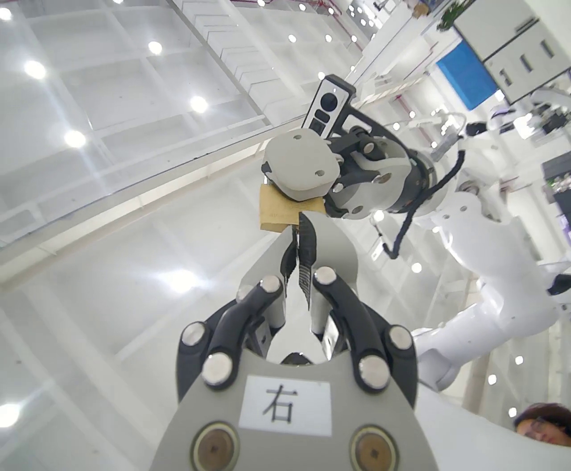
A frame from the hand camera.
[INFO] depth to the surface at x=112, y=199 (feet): 8.3
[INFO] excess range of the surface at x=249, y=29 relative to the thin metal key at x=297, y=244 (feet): 13.3
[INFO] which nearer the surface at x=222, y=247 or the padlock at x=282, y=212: padlock at x=282, y=212
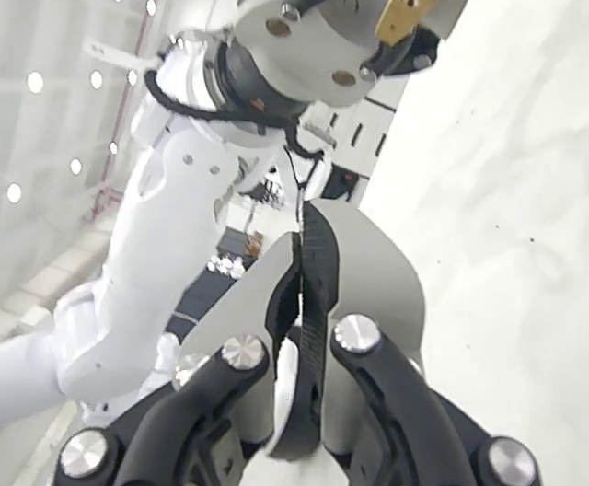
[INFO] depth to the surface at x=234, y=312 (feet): 0.3
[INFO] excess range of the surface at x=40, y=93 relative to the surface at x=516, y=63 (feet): 14.3
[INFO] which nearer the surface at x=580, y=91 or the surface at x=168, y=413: surface at x=168, y=413
